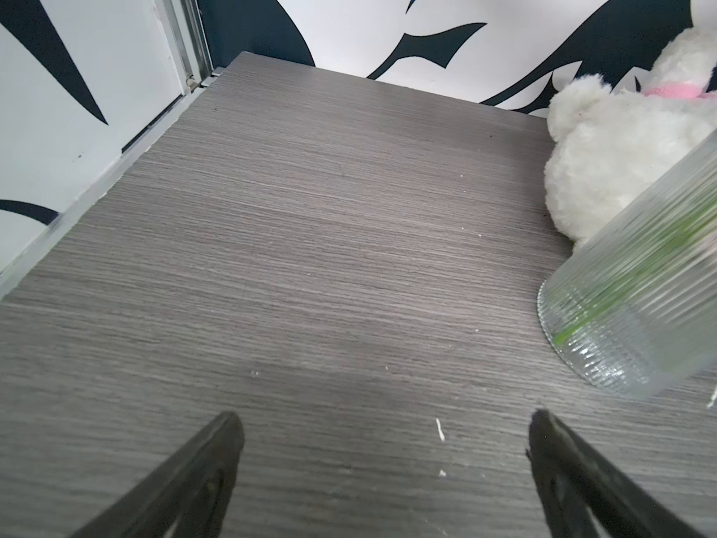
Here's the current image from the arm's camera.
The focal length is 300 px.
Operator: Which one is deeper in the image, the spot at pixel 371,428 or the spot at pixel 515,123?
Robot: The spot at pixel 515,123.
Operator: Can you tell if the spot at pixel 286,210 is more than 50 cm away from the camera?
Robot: Nope.
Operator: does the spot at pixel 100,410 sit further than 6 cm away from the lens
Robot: Yep.
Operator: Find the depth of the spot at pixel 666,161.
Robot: 17.4 cm.
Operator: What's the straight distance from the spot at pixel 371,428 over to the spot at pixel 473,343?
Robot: 7.9 cm.
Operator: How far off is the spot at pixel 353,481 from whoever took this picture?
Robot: 14.0 cm.
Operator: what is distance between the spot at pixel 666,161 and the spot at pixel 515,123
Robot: 22.6 cm.
